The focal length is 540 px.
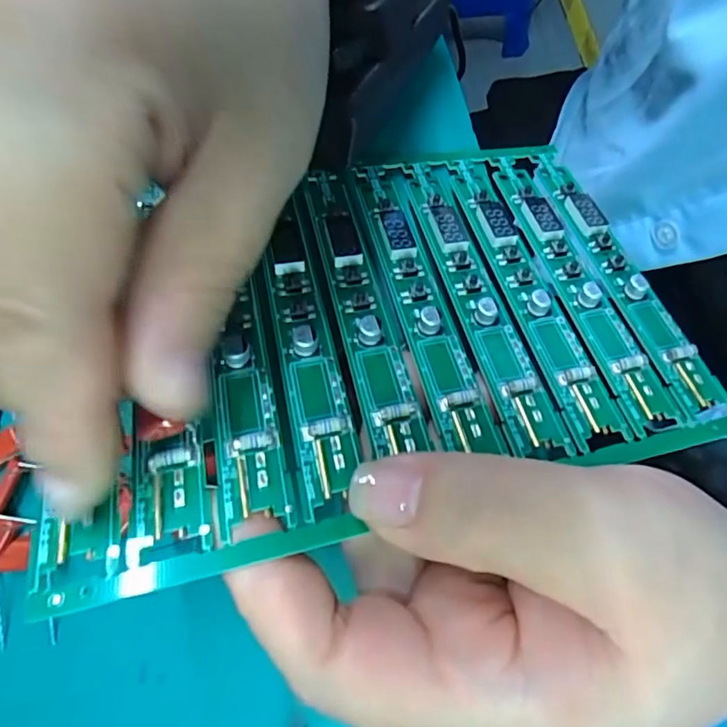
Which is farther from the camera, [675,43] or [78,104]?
[675,43]

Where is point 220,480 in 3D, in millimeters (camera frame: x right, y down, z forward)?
(-30, 24, 123)

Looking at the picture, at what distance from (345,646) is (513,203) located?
13.9 centimetres

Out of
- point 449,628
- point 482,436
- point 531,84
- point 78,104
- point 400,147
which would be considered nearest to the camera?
point 78,104

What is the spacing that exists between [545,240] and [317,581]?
11.9 cm

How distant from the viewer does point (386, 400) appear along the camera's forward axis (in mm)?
135

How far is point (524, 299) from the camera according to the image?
0.155m

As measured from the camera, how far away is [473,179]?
0.182 meters

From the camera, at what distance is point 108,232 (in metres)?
0.084

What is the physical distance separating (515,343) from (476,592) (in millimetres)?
64

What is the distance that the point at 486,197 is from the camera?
17.3 cm

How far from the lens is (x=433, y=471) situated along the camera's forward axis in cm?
11.4

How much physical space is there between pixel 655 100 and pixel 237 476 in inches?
7.69

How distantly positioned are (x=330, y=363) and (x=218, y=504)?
0.041 m

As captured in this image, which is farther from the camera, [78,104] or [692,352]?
[692,352]

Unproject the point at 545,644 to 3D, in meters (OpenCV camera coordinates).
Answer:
(0.034, 0.052, 0.104)

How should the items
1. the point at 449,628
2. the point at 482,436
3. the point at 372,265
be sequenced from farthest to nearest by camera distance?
the point at 372,265 → the point at 482,436 → the point at 449,628

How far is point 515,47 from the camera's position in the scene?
38.75 inches

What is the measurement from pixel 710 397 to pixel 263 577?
0.397 ft

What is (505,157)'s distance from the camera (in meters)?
0.189

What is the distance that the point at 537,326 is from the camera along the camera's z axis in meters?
0.150

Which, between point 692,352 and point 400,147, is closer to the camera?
point 692,352

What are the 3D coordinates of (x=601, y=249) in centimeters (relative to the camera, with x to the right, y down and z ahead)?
(7.8, -3.7, 16.7)
